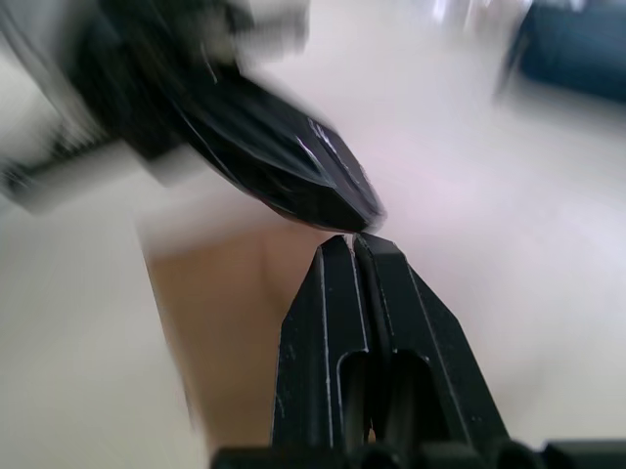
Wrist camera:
Q: Quick check: how far is the surface at (x=219, y=40) from the surface at (x=82, y=134)?
A: 2.1 in
Q: Quick check: how far is the surface at (x=221, y=167) from the surface at (x=374, y=225)?
A: 1.8 in
Q: Quick check: how far is the surface at (x=396, y=326) from the surface at (x=406, y=292)?
A: 0.3 in
Q: Camera distance of the surface at (x=374, y=225)?
A: 4.1 in
Q: How far does the camera sit from the surface at (x=221, y=167)?
A: 4.2 in
Q: How far back from the lens is the surface at (x=396, y=326)?
A: 2.5 in
Q: What's the camera's distance to the surface at (x=219, y=40)?
A: 4.2 in
Q: closer to camera: the surface at (x=137, y=108) or the surface at (x=406, y=292)?
A: the surface at (x=406, y=292)
